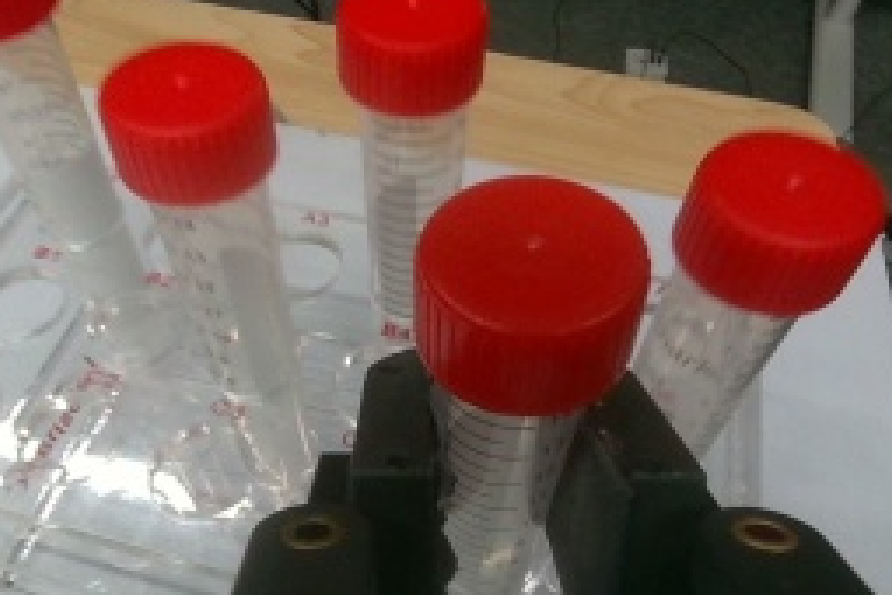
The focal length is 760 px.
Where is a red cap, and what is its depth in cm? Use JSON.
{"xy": [529, 253], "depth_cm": 5.5}
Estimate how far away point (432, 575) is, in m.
0.076
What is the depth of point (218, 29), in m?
0.352
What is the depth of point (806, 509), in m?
0.201
